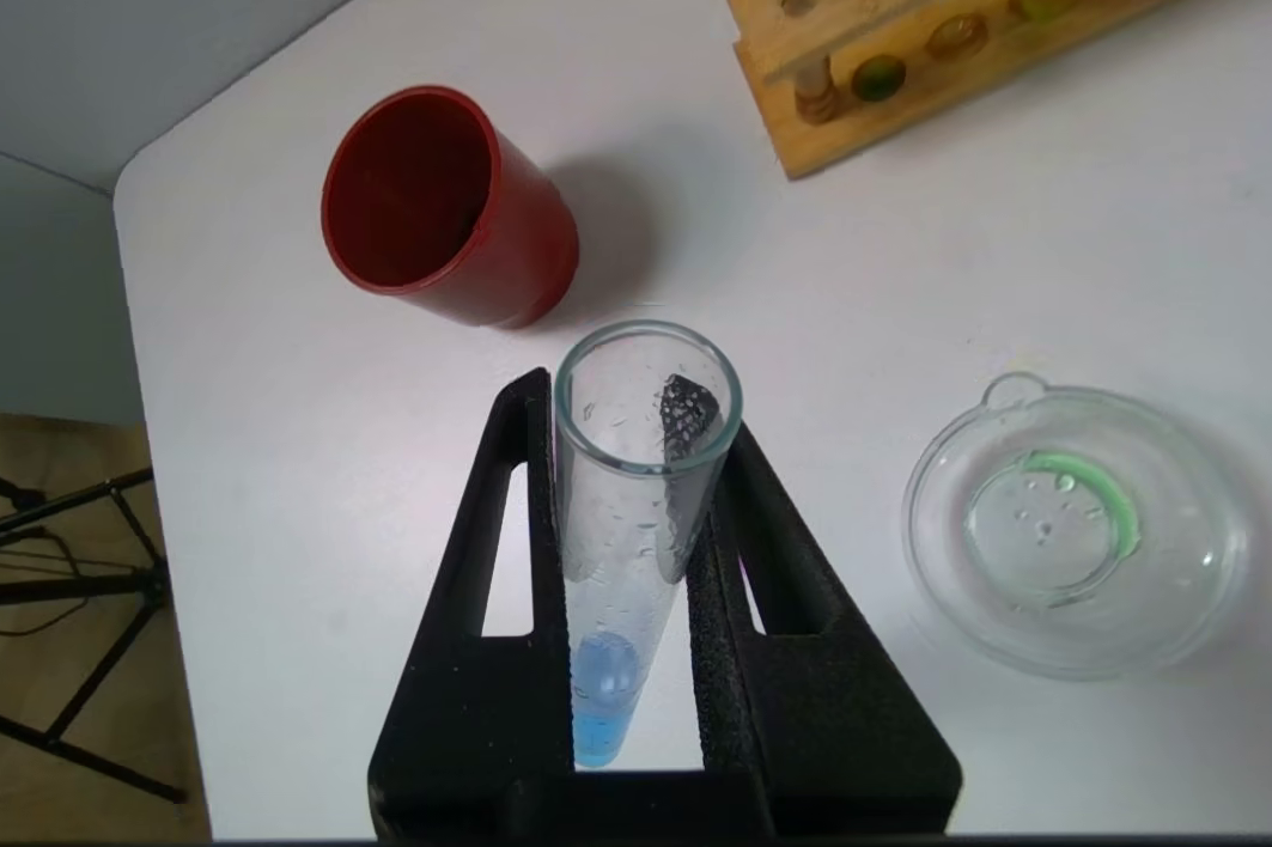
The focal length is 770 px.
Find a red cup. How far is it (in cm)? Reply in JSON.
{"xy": [446, 219], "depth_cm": 37.2}
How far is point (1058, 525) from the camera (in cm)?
26.8
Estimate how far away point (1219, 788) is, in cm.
24.1
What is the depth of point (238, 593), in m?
0.430
